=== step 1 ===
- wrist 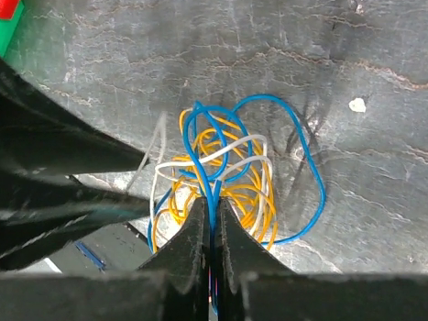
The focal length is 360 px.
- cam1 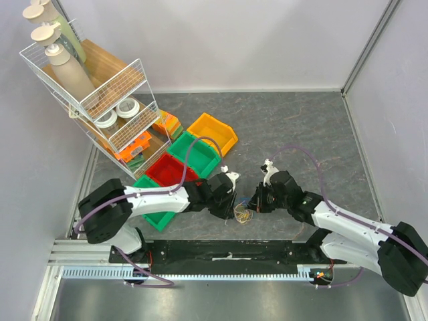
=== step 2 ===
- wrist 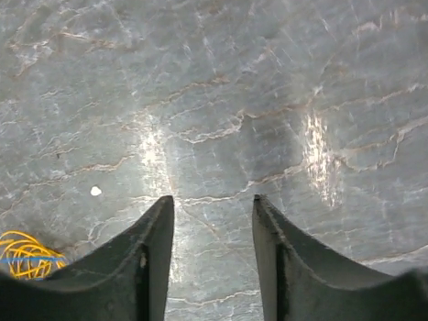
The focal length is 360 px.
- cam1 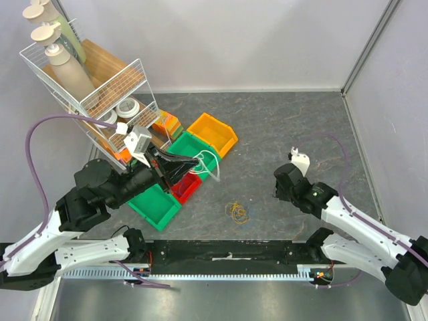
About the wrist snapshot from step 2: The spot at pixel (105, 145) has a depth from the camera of 23 centimeters.
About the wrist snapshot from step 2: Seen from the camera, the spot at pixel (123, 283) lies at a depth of 7 centimeters.
